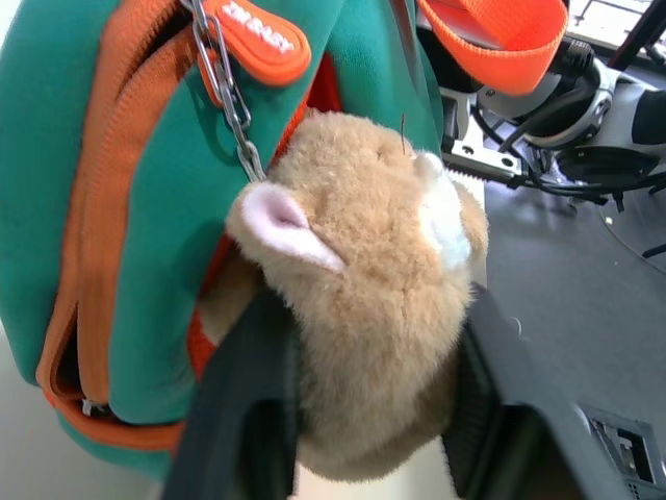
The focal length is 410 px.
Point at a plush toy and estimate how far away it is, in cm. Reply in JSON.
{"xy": [364, 343], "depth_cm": 6.3}
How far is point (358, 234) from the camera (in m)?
0.066
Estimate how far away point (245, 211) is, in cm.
6.7
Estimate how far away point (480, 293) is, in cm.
7.4
